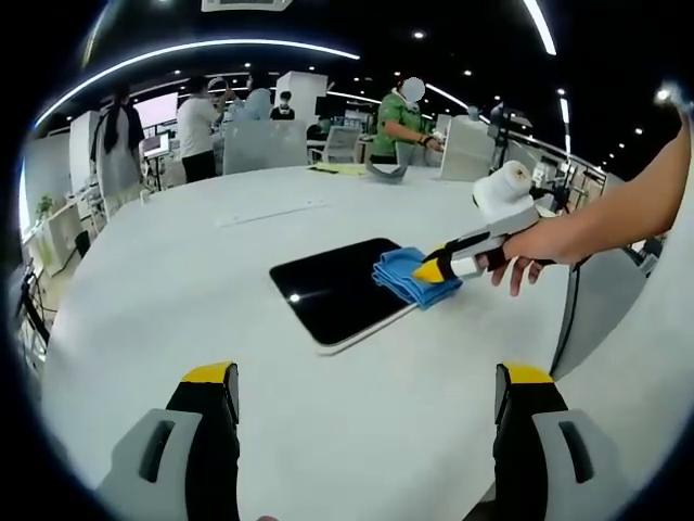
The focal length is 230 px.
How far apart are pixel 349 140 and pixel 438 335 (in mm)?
2900

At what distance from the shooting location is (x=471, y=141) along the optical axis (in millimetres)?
1133

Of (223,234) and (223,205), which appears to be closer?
(223,234)

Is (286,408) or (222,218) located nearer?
(286,408)

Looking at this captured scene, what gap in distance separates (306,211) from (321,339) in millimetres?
375

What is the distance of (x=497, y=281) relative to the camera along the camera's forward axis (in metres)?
0.29

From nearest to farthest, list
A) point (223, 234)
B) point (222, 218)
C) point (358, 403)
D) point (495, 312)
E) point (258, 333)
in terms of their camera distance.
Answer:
point (358, 403)
point (258, 333)
point (495, 312)
point (223, 234)
point (222, 218)

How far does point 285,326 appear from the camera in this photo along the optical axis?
239mm

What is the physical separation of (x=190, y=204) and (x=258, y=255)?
0.42m

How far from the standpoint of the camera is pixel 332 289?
295 millimetres

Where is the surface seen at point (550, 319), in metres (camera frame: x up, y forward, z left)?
(-0.091, 0.282, -0.322)

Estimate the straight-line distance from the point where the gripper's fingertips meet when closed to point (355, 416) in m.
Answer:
0.09

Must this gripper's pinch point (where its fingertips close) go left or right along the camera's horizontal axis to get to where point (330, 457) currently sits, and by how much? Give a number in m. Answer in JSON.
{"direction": "left", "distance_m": 0.020}

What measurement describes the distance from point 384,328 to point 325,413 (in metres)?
0.12

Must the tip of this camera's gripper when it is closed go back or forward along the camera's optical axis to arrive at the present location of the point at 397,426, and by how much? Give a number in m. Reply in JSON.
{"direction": "forward", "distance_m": 0.034}

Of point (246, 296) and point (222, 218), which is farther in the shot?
point (222, 218)

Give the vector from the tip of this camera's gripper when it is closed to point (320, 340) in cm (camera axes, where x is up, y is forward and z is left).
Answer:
(-2.6, 10.0, 3.8)

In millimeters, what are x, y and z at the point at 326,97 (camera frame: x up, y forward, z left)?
(3078, 3349, 606)

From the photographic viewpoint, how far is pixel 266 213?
0.50 metres

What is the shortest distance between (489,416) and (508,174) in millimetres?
241

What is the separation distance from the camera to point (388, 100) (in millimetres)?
1349

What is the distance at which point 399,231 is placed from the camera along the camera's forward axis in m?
0.48

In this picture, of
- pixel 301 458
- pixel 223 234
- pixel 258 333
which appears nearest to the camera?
pixel 301 458

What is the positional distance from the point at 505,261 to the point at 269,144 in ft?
3.81

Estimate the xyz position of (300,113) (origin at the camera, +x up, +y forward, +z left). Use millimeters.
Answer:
(3829, 4731, 1490)

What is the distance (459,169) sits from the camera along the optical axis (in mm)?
1175

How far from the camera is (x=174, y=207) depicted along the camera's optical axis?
1.675 ft
